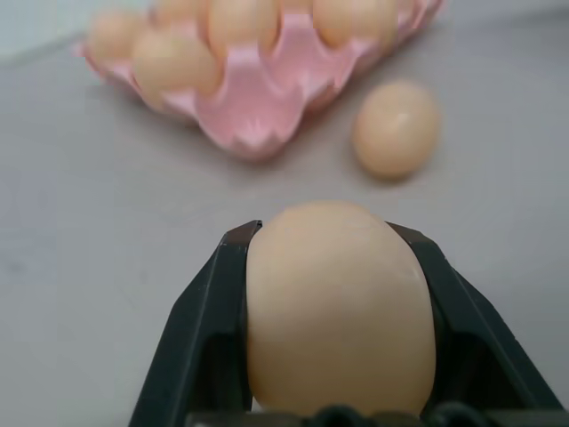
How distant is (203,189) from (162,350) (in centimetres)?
11.3

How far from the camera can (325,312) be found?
6.1 cm

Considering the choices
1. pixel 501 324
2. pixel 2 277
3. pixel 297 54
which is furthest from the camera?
pixel 297 54

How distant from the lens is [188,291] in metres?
0.065

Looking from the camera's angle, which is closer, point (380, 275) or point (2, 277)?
point (380, 275)

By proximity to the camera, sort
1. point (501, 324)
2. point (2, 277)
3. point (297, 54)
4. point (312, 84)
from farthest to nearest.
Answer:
point (297, 54), point (312, 84), point (2, 277), point (501, 324)

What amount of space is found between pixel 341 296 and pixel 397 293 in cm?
1.0

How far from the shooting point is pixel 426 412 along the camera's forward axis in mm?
62

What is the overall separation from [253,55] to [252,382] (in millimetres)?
158

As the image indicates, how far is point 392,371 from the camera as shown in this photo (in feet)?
0.195

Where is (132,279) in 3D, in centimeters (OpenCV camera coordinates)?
(-5.8, 2.5, 13.4)

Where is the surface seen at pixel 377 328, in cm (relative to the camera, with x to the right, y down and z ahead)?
(1.6, 2.0, 6.0)

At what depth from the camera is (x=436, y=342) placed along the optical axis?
0.198 feet

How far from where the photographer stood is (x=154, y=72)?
6.31 inches

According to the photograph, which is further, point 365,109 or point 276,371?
point 365,109

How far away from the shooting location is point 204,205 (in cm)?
15.7

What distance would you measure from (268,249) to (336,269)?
0.56 inches

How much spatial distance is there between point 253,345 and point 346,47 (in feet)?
0.571

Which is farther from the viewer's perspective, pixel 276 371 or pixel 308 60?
pixel 308 60

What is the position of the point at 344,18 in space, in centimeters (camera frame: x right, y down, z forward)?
(3.2, -10.6, 18.6)

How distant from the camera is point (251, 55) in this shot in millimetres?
175

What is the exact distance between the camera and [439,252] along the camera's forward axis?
0.240ft
